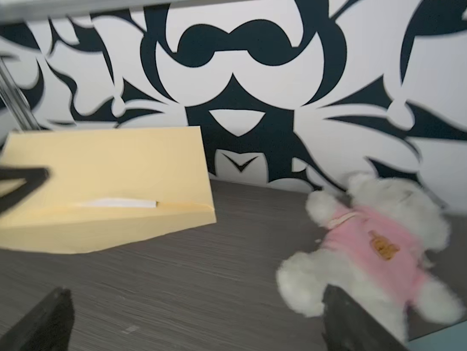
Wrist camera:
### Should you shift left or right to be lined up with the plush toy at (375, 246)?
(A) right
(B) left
A

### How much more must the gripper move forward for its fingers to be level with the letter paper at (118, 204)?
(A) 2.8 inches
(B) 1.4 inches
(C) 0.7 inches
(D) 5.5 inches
D

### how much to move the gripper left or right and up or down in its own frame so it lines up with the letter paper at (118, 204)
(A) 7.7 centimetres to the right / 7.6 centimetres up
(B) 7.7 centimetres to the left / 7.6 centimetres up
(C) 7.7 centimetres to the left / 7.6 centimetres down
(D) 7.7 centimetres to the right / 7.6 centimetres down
C

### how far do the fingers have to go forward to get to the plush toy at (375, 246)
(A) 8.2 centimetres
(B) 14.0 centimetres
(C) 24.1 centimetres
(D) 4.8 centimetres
C

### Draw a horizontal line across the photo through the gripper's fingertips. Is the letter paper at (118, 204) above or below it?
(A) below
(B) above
B

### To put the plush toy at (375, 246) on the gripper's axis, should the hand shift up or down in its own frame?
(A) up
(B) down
B

